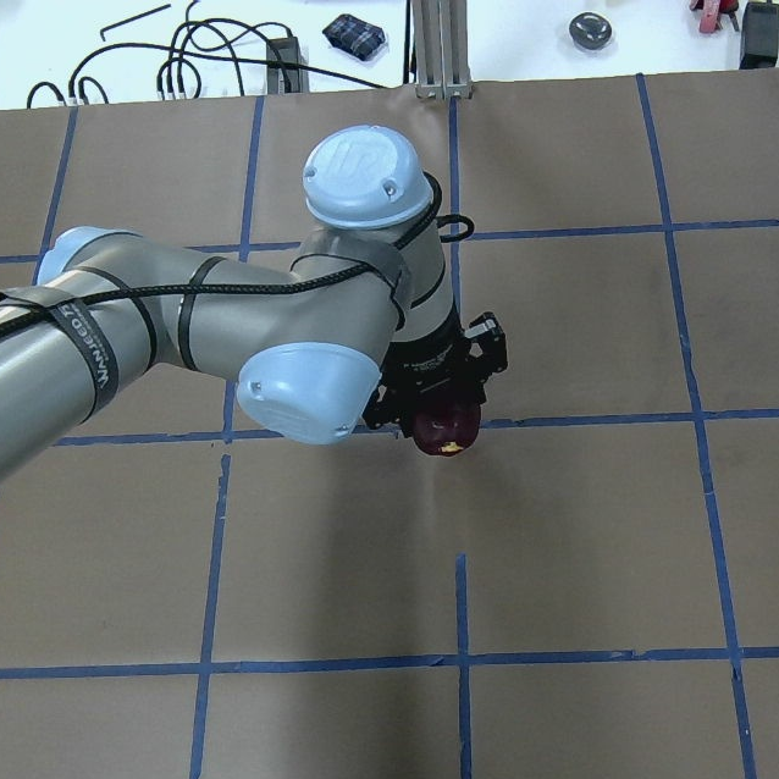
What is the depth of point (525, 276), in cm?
95.2
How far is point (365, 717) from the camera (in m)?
0.770
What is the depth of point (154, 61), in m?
1.219
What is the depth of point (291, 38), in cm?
121.6
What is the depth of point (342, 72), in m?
1.212
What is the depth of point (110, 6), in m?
1.294
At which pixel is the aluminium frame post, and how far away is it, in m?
(438, 27), 0.972 m
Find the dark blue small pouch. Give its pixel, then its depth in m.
(355, 37), 1.208 m
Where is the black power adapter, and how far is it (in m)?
(758, 43), 1.152 m
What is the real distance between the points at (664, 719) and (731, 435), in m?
0.291
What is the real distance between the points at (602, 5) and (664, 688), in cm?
96.4
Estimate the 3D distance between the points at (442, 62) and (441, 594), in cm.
63.1
